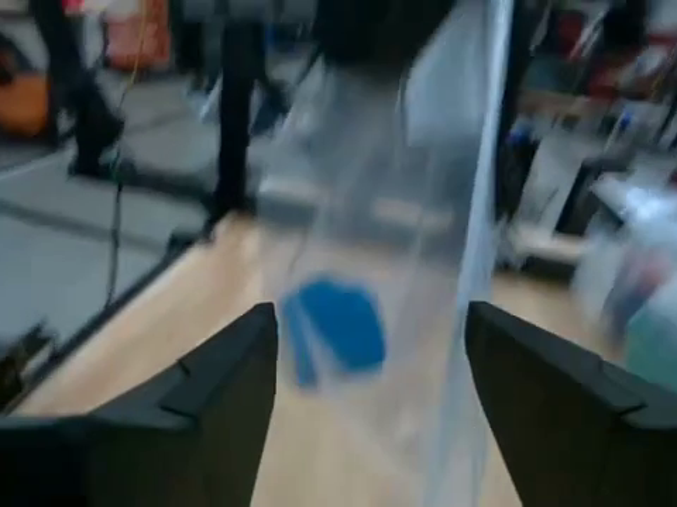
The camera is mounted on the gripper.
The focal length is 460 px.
Depth to the spot at pixel [669, 199], please. Tell me briefly.
Answer:
21.7 inches.
the depth at the spot at pixel [641, 133]? Tell me briefly.
Answer:
I'd say 159.4 inches.
Compute the norm of the vector from the spot at pixel [397, 34] to the spot at pixel [659, 133]. Tell me briefly.
Answer:
roughly 190.0 inches
i need the depth for the spot at pixel [258, 486]
Tell me briefly.
Answer:
12.6 inches.
If I'm looking through this camera, how far away is the spot at pixel [397, 34]? Tell me briefly.
Answer:
Maybe 5.8 inches.
What's the distance from my viewpoint to the spot at pixel [659, 133]? Tell me briefly.
Answer:
Estimated at 156.8 inches.
please estimate depth for the spot at pixel [191, 327]
Tell me briefly.
Answer:
Its depth is about 18.1 inches.
